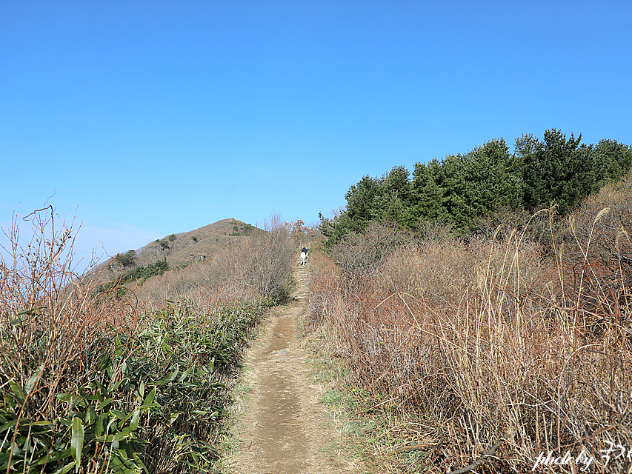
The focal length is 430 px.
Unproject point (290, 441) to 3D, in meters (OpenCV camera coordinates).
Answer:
(-0.34, 2.76, 5.86)

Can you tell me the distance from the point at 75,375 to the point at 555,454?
333cm

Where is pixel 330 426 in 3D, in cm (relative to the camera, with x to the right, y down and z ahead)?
(20, 268, 612)

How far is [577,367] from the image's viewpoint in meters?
2.93

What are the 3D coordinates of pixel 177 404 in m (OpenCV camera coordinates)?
(-1.51, 1.83, 4.76)

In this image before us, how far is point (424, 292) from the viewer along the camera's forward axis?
9.72 meters

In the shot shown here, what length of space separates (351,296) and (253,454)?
638cm

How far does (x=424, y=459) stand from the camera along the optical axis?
13.7 feet

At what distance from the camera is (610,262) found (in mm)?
7698

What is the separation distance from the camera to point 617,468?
232 centimetres

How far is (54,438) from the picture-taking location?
2.82 meters

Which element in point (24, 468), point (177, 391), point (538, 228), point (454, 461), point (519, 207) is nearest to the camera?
point (24, 468)

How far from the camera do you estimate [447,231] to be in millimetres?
19310

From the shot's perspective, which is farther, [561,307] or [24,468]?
[561,307]

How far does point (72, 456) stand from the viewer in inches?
110

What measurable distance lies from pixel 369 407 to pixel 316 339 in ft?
18.2

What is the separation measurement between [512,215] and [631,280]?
11.6m

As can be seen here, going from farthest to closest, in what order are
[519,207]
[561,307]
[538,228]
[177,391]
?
[519,207]
[538,228]
[177,391]
[561,307]

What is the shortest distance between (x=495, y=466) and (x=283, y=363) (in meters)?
7.57

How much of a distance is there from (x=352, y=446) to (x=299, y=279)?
23381 mm

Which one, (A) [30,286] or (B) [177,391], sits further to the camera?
(B) [177,391]

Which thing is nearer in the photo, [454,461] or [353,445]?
[454,461]

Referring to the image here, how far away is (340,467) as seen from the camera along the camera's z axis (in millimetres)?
4945
